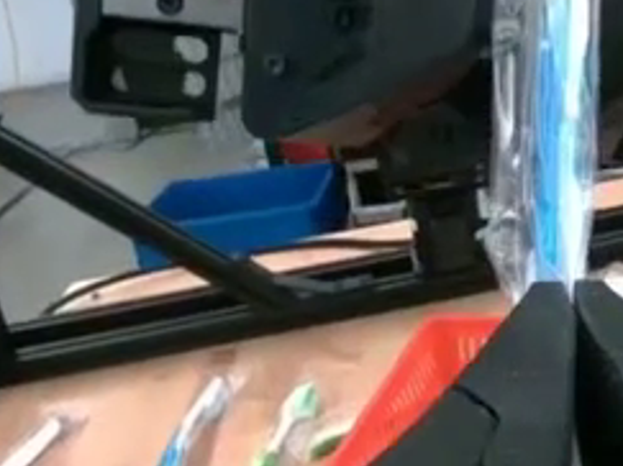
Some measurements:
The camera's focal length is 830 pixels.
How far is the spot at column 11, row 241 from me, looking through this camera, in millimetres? 3677 mm
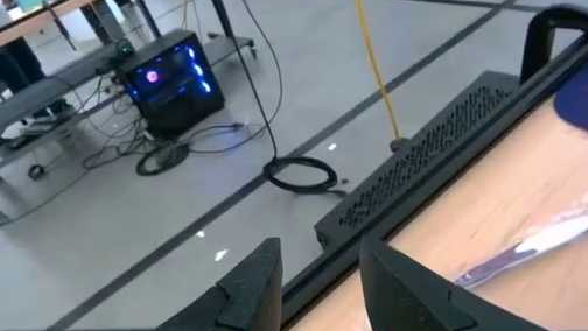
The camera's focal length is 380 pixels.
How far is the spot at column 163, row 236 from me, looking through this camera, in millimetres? 1658 mm
